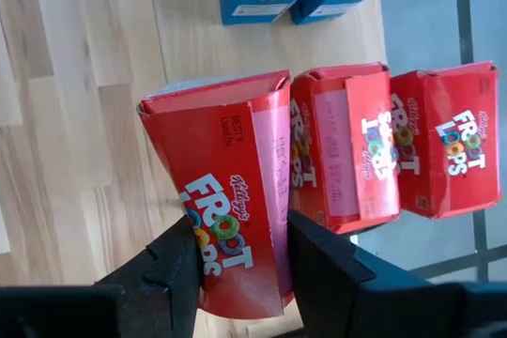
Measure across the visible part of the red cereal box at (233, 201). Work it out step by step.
Actual span ≈ 6.9 cm
Endpoints: (212, 84), (254, 318)
Span in pixels = √((254 - 212)² + (318 - 84)²) = 238 px
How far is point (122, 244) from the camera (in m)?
0.384
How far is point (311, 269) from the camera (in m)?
0.078
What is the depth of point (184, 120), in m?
0.078
